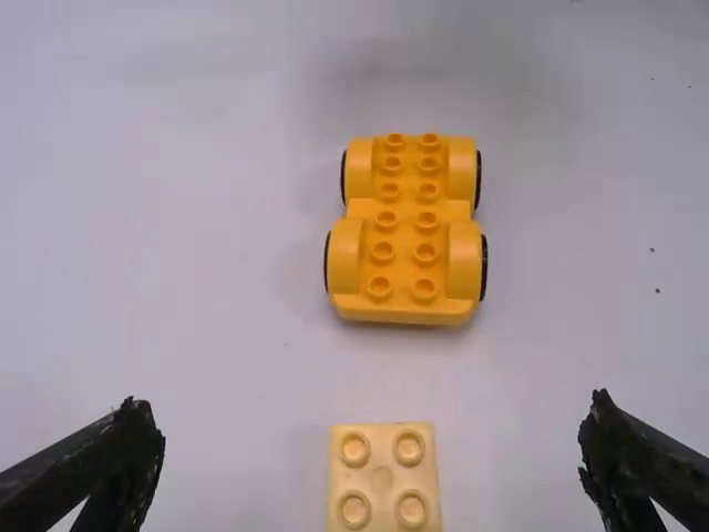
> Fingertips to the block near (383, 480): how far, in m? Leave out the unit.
0.036
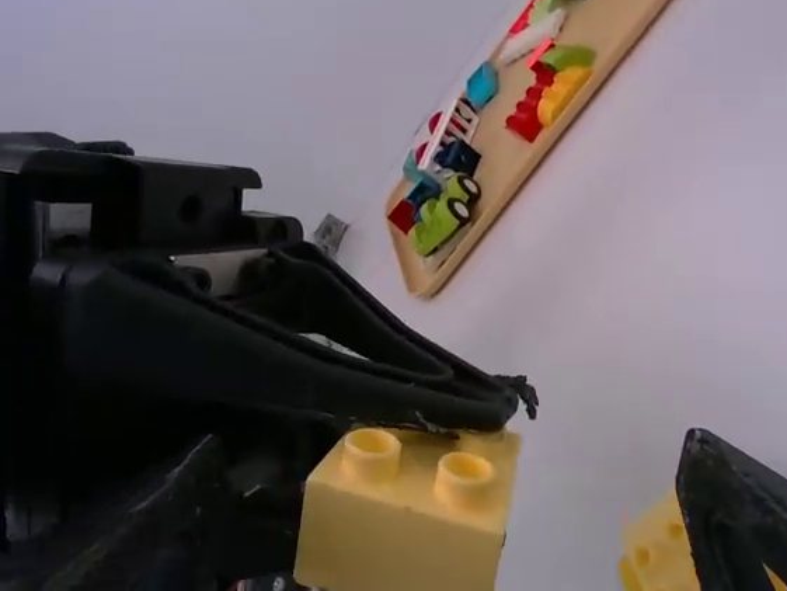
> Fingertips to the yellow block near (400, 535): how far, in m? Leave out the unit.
0.015
